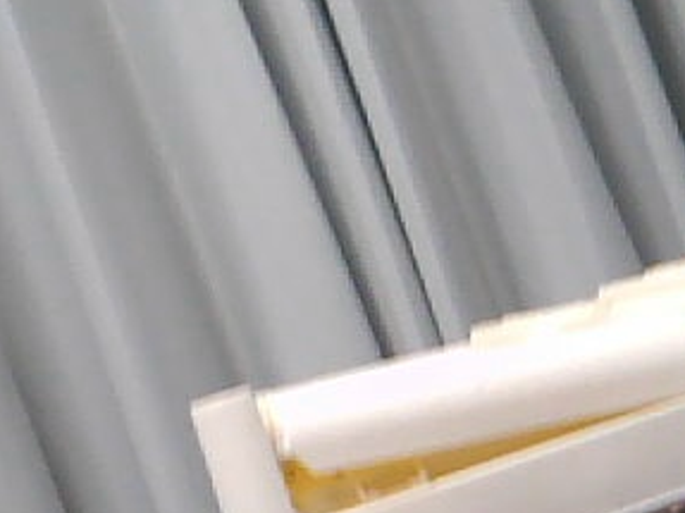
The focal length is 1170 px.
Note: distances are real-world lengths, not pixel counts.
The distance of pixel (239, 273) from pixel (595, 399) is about 56.7 cm.
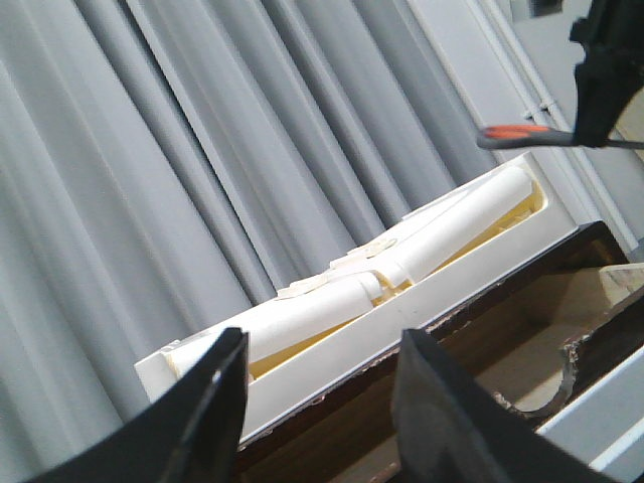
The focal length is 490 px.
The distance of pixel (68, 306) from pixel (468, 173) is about 83.1 cm.
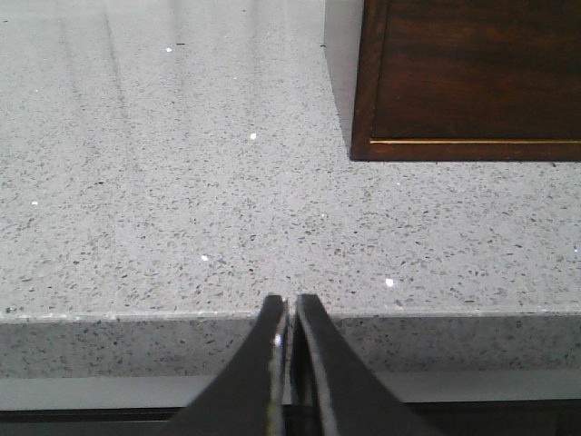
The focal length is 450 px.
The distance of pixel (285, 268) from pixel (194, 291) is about 4.2 cm.
